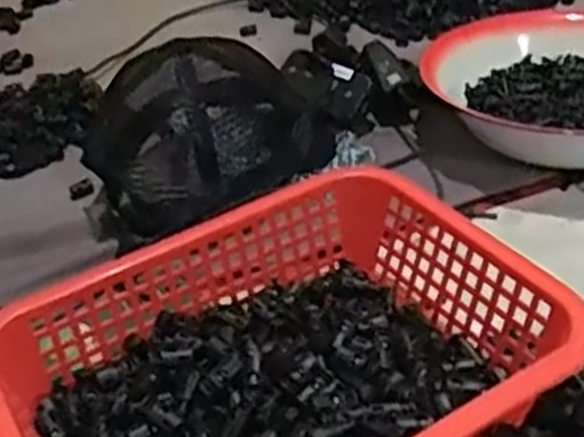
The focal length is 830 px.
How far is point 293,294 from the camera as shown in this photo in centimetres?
55.3

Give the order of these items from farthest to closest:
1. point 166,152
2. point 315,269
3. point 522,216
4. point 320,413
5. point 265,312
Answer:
point 166,152, point 522,216, point 315,269, point 265,312, point 320,413

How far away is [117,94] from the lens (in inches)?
25.24

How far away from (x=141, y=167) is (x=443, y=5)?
0.431 m

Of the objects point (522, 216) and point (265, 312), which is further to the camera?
point (522, 216)

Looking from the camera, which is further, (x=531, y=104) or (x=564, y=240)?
(x=531, y=104)

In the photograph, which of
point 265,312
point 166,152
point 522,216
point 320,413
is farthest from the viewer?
point 166,152

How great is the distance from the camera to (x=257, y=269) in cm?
56.0

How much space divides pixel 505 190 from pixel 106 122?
0.331 m

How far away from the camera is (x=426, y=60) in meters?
0.760

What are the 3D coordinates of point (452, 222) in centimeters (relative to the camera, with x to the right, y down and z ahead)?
(10.0, 0.2, 52.5)

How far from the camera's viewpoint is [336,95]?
2.485ft

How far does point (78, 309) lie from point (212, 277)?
9.0 cm

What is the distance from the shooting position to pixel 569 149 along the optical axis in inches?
27.43

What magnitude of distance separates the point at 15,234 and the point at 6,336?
0.180 meters

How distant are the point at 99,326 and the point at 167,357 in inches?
1.89

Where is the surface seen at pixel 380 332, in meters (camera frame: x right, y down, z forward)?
(0.055, 0.071, 0.523)

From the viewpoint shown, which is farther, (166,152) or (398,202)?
(166,152)

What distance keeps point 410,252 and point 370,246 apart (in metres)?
0.033

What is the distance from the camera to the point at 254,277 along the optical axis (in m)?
0.560

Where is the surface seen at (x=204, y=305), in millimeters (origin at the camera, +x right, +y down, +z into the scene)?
(-58, 57, 546)

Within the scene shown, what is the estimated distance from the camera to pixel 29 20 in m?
1.004

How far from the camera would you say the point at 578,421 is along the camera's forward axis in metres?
0.474
